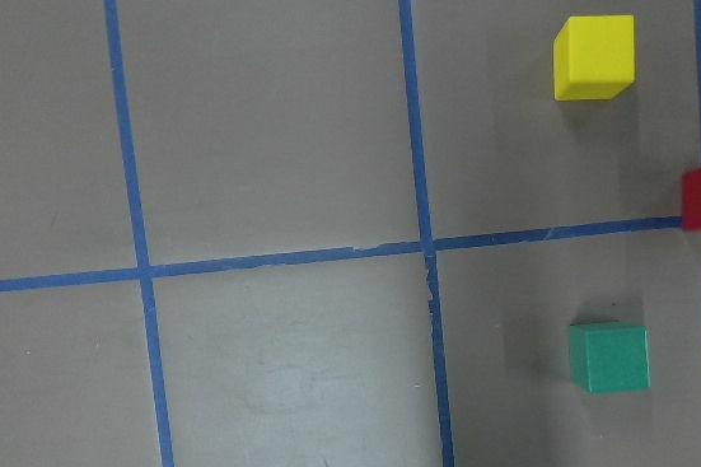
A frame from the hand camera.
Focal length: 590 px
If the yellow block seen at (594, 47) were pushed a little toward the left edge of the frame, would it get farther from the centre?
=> no
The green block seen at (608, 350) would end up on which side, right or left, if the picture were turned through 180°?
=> left
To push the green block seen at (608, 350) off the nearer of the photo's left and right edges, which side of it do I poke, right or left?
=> left
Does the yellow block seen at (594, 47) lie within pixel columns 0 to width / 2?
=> no
